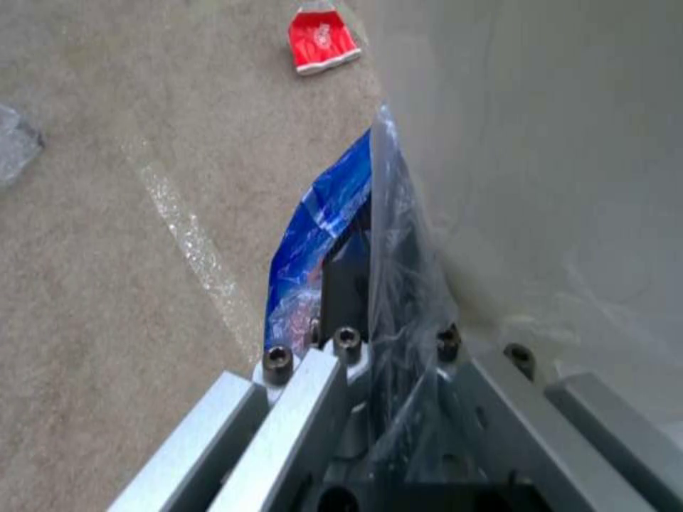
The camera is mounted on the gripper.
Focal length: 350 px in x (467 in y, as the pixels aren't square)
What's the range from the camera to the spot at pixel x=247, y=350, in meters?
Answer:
0.476 meters.
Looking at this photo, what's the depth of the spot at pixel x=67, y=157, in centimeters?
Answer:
55.2 centimeters from the camera.
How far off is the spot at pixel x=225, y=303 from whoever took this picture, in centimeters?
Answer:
The camera is 49.8 centimeters from the spot at pixel x=225, y=303.
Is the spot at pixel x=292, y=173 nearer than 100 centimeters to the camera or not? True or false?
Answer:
true
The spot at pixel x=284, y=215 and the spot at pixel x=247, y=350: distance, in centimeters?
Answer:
That's roughly 18.0 centimeters.
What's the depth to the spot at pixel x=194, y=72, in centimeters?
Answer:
68.3 centimeters.
